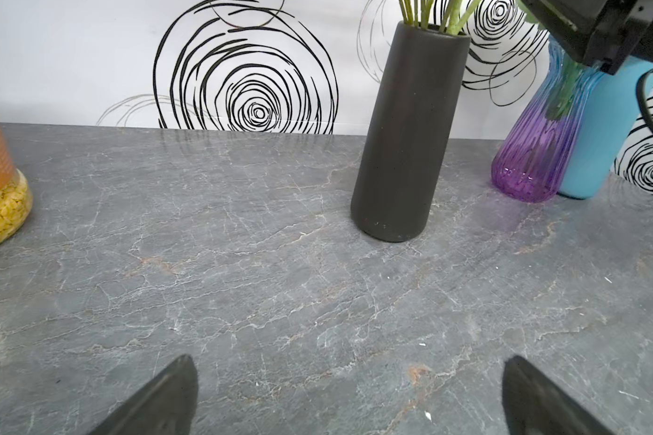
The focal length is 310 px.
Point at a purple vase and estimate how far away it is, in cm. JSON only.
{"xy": [530, 162], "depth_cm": 48.7}
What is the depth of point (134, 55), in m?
0.49
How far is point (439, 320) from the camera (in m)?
0.29
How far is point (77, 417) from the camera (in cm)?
19.1
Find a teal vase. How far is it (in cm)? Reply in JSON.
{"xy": [612, 107], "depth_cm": 45.8}
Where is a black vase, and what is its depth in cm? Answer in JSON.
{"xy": [415, 107], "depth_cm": 29.1}
